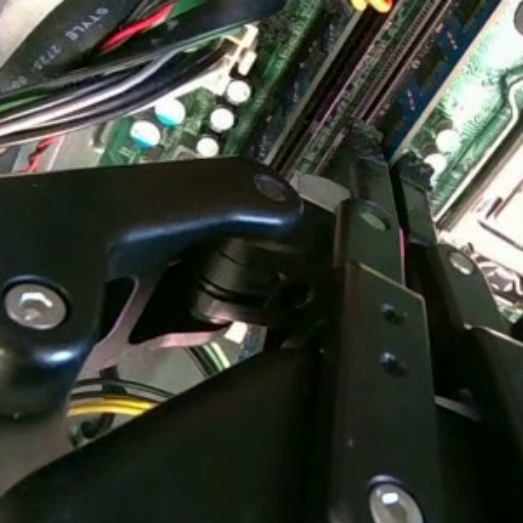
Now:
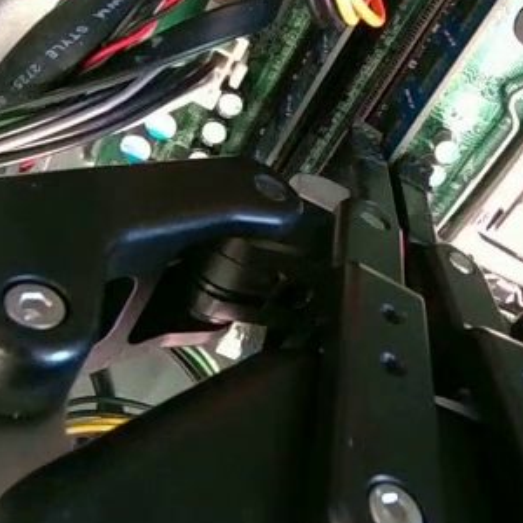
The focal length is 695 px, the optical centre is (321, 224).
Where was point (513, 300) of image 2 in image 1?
[511, 288]
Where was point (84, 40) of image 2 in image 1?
[103, 22]
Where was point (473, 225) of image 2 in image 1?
[472, 213]
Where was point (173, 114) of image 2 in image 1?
[182, 100]
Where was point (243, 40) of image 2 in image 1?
[252, 28]
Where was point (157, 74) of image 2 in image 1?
[171, 57]
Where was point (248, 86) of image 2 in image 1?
[256, 73]
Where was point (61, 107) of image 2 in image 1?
[79, 87]
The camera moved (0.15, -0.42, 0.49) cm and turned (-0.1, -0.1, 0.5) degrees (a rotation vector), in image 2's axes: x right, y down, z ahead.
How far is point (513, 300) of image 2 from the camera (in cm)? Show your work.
Same point in image 1: (511, 288)
Lens distortion: small
Without the rotation = (511, 288) rotated by (0.1, 0.1, -0.5) degrees = (513, 285)
Parallax in y = 285 - 300 = -15 px
Pixels from centre = 285 - 224 = 61 px
Depth = (focal length * move down - pixels from centre * move ahead) / parallax = (695 * (-0.42) - 61 * 0.49) / (-15) = (-291.9 - 29.89) / (-15) = -321.79 / (-15) = 21.5 cm
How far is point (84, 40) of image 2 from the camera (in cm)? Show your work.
Same point in image 1: (103, 22)
Lens distortion: small
Without the rotation = (103, 22) rotated by (0.1, 0.1, -0.5) degrees = (102, 23)
Parallax in x = 102 - 84 = 18 px
Pixels from centre = 102 - 321 = -219 px
Depth = (focal length * move right - pixels from centre * move ahead) / parallax = (695 * 0.15 - (-219) * 0.49) / 18 = (104.25 - (-107.31)) / 18 = 211.56 / 18 = 11.8 cm
